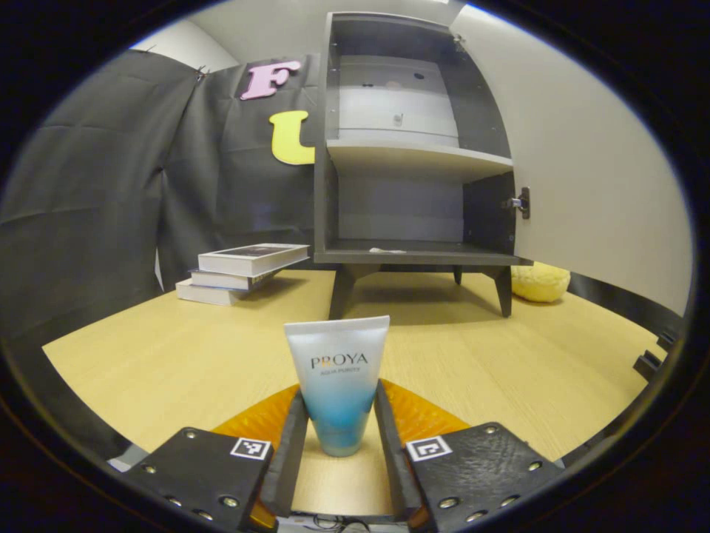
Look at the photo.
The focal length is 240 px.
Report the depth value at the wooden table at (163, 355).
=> I'd say 24.4 cm.
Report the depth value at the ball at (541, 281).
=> I'd say 42.9 cm.
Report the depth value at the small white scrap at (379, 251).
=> I'd say 37.9 cm.
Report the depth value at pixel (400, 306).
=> I'd say 48.5 cm.
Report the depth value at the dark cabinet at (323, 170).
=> I'd say 34.8 cm.
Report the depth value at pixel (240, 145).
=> I'd say 79.2 cm.
